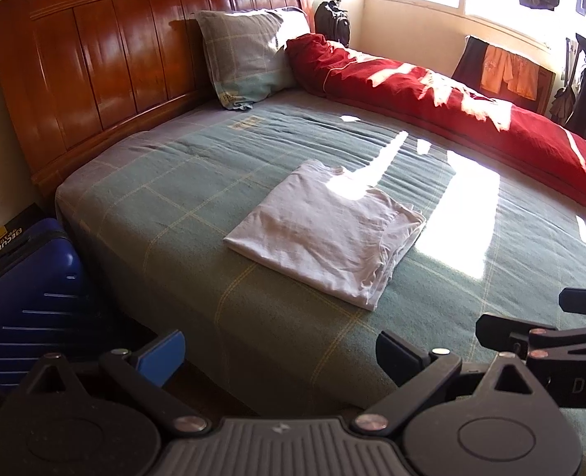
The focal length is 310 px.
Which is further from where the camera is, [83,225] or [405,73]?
[405,73]

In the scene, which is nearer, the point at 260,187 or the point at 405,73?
the point at 260,187

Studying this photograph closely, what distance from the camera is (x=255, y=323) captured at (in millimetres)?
387

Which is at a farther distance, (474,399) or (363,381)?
(363,381)

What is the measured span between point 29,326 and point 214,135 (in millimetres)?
637

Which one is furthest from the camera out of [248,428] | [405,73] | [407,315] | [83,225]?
[405,73]

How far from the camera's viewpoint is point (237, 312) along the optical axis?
397mm

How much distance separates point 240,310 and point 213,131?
0.577m

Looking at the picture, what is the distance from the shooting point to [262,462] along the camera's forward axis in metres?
0.044

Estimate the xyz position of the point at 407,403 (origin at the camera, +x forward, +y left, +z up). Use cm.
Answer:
(6.4, -2.8, -3.9)

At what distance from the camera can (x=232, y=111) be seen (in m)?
0.939

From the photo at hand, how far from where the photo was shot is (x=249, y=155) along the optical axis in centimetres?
68.3

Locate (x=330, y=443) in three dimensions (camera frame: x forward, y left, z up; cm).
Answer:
(5.0, -0.8, -3.9)

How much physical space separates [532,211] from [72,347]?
3.649 ft

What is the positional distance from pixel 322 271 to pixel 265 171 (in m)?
0.296

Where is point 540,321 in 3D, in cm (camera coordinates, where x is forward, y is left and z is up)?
(36.8, -40.4, -12.6)

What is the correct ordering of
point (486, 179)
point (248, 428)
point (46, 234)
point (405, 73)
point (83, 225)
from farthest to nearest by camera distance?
point (405, 73), point (486, 179), point (83, 225), point (46, 234), point (248, 428)

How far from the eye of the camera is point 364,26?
2.102m

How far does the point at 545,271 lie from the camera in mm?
450

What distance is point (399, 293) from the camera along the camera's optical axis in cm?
40.4

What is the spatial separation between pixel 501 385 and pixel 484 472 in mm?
45

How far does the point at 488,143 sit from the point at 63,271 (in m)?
1.161

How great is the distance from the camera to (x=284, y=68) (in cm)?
108.8
